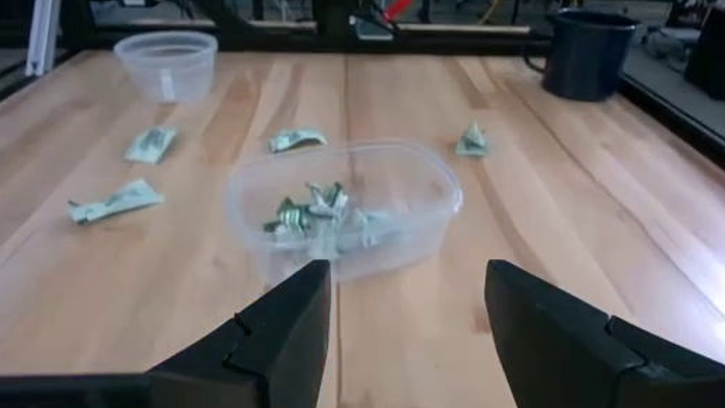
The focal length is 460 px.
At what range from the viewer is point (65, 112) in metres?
0.478

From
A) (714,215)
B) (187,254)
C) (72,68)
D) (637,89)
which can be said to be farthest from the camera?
(72,68)

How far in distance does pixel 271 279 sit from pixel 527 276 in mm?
214

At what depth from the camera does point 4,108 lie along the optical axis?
0.483m

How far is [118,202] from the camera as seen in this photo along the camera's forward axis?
0.339 metres

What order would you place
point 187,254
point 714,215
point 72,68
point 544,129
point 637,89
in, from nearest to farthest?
point 187,254 → point 714,215 → point 544,129 → point 637,89 → point 72,68

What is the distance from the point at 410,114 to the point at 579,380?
1.473 feet

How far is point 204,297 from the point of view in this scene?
10.75 inches

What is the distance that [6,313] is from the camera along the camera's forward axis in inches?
10.21

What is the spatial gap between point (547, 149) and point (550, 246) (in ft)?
0.508

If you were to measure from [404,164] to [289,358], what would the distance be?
12.51 inches

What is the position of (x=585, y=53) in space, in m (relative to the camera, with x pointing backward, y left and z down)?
(-0.519, -0.260, -0.175)

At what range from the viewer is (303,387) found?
0.260 ft

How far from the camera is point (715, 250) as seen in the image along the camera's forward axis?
31.6 centimetres

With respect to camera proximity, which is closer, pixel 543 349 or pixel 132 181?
pixel 543 349

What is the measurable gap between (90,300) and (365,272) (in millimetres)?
162

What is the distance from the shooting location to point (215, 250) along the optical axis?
307mm

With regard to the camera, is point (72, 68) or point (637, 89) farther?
point (72, 68)

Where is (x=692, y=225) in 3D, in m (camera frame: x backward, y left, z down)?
(-0.340, -0.255, 0.016)

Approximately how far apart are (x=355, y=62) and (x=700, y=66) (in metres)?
3.003

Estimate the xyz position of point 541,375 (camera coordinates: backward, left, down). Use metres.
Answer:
(-0.079, -0.032, 0.030)

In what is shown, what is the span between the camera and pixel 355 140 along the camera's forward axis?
445mm

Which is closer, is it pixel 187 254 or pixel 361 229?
pixel 361 229
